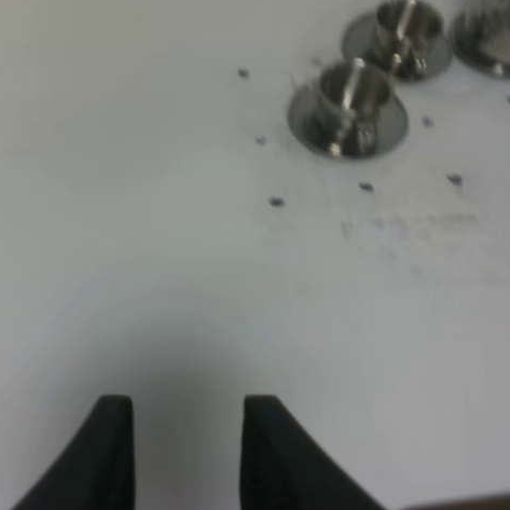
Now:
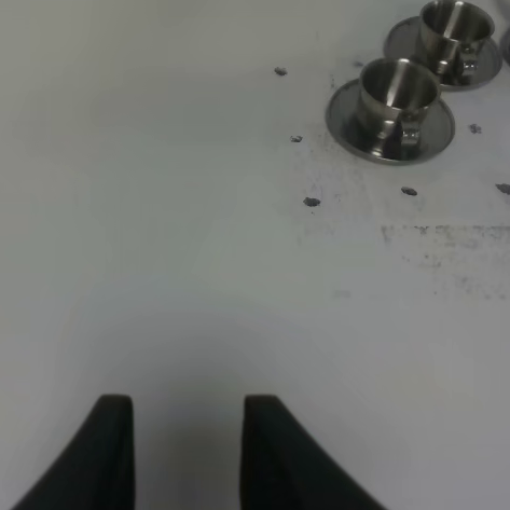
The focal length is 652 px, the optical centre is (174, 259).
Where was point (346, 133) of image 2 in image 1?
[307, 131]
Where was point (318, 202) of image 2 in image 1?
[283, 200]
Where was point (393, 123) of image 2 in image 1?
[349, 124]
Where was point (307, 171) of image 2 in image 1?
[272, 171]
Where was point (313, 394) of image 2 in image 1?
[284, 384]
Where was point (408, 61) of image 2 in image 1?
[363, 65]
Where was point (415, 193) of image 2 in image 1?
[372, 188]
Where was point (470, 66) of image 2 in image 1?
[422, 62]
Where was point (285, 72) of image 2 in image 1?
[247, 74]
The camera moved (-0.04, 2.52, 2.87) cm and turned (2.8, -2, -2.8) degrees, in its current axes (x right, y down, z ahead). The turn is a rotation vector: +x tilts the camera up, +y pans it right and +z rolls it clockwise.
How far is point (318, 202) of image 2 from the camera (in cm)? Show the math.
In image 1: (283, 200)
Lens distortion: small
With the camera's turn undone = (283, 200) rotated by (-2.8, 2, 2.8) degrees = (308, 238)
Shift in y = 238 - 202 = 36 px
Pixels from centre = 238 - 259 = -21 px
Depth = (focal length * move down - pixels from centre * move ahead) / shift = (652 * 2.52 - (-21) * 2.87) / 36 = (1643.04 - (-60.27)) / 36 = 1703.31 / 36 = 47.3 cm
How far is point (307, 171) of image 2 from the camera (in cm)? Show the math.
In image 1: (272, 171)
Lens distortion: small
With the camera's turn undone = (272, 171) rotated by (-2.8, 2, 2.8) degrees = (298, 208)
Shift in y = 208 - 171 = 37 px
Pixels from centre = 208 - 259 = -51 px
Depth = (focal length * move down - pixels from centre * move ahead) / shift = (652 * 2.52 - (-51) * 2.87) / 37 = (1643.04 - (-146.37)) / 37 = 1789.41 / 37 = 48.4 cm
